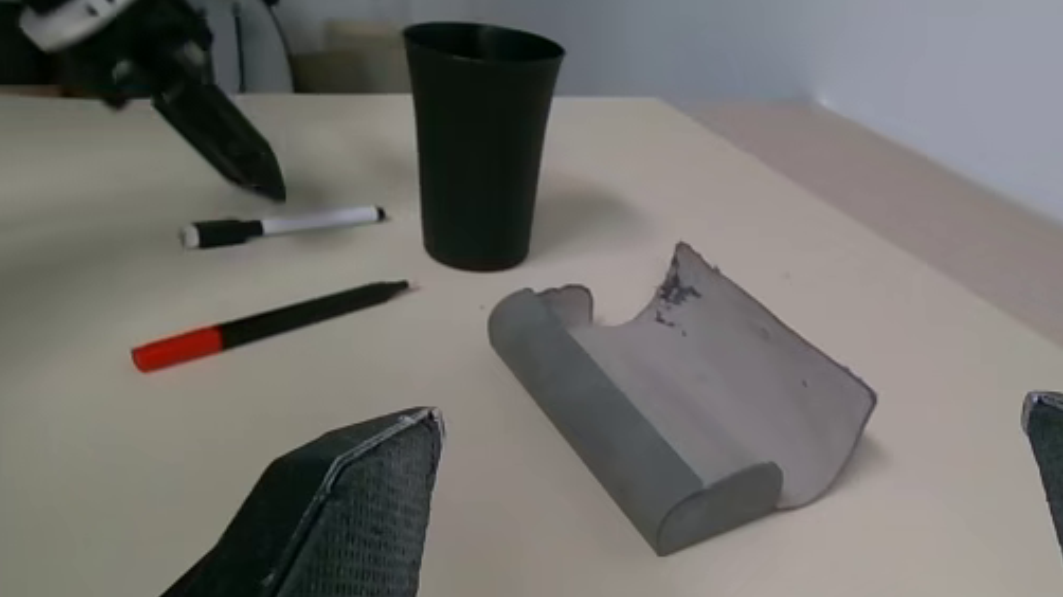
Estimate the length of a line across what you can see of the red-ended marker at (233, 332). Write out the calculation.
Real span ≈ 13.0 cm
Endpoints: (135, 361), (408, 283)
Span in pixels = √((408 - 135)² + (361 - 283)²) = 284 px
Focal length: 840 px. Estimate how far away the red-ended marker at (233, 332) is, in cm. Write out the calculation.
Depth = focal length × real span / span in pixels = 840 × 13.0 / 284 = 38.5 cm
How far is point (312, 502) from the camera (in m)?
0.070
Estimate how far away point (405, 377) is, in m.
0.370
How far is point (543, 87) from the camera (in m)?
0.418
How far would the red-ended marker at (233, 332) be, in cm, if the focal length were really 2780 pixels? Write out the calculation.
Depth = focal length × real span / span in pixels = 2780 × 13.0 / 284 = 127.3 cm
